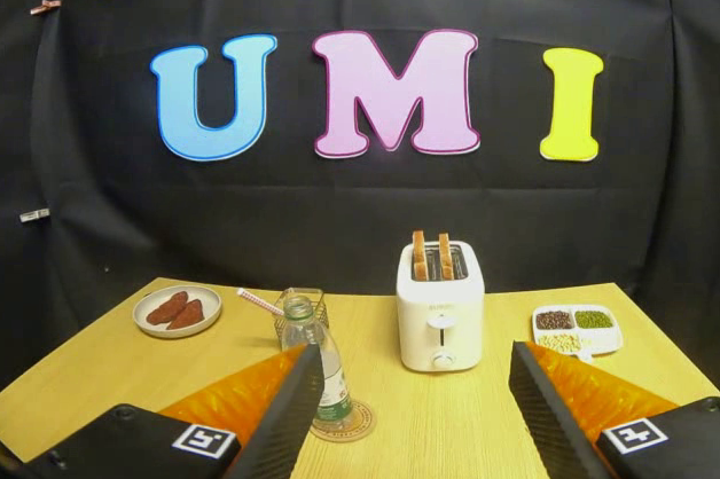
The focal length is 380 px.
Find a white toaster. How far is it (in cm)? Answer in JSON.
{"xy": [440, 304], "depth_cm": 47.7}
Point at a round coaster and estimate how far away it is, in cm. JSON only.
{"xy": [359, 418], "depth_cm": 39.3}
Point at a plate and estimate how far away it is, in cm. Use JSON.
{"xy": [196, 292], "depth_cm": 72.6}
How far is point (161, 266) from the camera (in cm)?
87.8
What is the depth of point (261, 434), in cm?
7.3
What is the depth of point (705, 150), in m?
0.784
